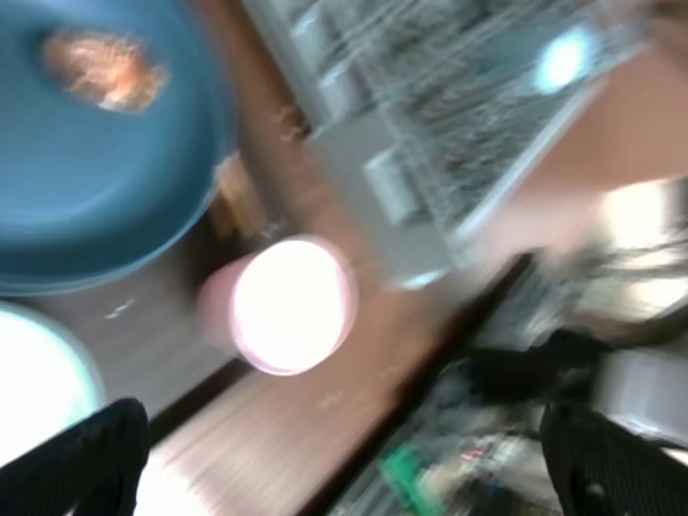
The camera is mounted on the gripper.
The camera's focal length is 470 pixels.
Q1. Depth ordering question: the spot at pixel column 208, row 283 in front of the spot at pixel column 37, row 340 relative to the camera?
[A] Yes
[B] No
A1. B

Q2. I wonder if the spot at pixel column 252, row 237 is further away from the camera than the spot at pixel column 149, row 89.
[A] No
[B] Yes
A2. B

Q3. The spot at pixel column 354, row 422 is how far from the camera?
[A] 13.1 cm
[B] 23.1 cm
[C] 40.6 cm
[D] 71.4 cm
A3. C

Q4. Not the pixel distance, the real one: how far is the spot at pixel column 250, row 39 from the spot at pixel column 354, row 422?
[A] 32.8 cm
[B] 19.2 cm
[C] 56.1 cm
A4. A

Q5. Roughly how far is the spot at pixel column 149, row 89 from the spot at pixel column 37, row 340 in the actual scene?
[A] 16.5 cm
[B] 34.4 cm
A5. A

Q6. Who is nearer to the camera, the spot at pixel column 250, row 39 or the spot at pixel column 33, row 101?
[A] the spot at pixel column 33, row 101
[B] the spot at pixel column 250, row 39
A6. A

Q7. Judging from the image, how far is the spot at pixel column 252, row 237 from the spot at pixel column 208, row 283?
[A] 16.4 cm
[B] 7.6 cm
[C] 5.2 cm
[D] 11.1 cm
A7. C

